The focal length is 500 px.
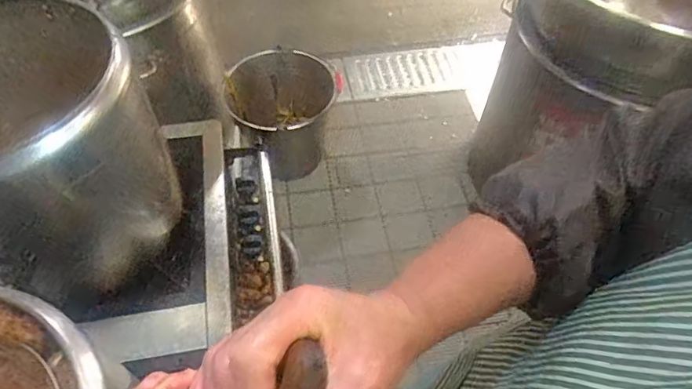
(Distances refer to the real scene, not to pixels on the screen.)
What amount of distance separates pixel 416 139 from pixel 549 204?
5.384 ft

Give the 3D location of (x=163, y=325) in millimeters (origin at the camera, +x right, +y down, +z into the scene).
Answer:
(-395, 284, 1081)

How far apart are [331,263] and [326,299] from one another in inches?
53.08

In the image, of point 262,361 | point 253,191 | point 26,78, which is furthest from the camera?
point 253,191

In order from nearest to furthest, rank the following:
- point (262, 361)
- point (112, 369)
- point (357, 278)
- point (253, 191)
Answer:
point (262, 361)
point (112, 369)
point (253, 191)
point (357, 278)

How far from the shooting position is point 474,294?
305mm

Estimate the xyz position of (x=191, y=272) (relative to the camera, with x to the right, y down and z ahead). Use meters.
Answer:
(-0.360, 0.181, 1.159)

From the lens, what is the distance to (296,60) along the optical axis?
5.415ft

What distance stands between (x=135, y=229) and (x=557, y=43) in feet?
3.777

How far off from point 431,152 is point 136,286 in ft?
3.854

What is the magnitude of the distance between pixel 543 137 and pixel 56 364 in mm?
1127

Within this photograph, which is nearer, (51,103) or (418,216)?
(51,103)

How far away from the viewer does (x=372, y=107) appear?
2.018m

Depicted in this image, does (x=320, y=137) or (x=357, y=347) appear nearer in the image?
(x=357, y=347)

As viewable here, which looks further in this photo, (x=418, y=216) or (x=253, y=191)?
(x=418, y=216)

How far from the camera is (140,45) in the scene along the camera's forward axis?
1.423 m

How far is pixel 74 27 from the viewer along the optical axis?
1.032m

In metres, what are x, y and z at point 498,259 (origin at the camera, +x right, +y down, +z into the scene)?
(0.096, 0.041, 0.313)

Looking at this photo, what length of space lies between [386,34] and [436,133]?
675 mm

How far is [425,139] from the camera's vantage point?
76.05 inches

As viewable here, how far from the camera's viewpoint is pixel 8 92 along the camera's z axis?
41.63 inches

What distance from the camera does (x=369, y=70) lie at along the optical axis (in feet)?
7.154

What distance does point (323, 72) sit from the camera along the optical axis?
5.431 feet
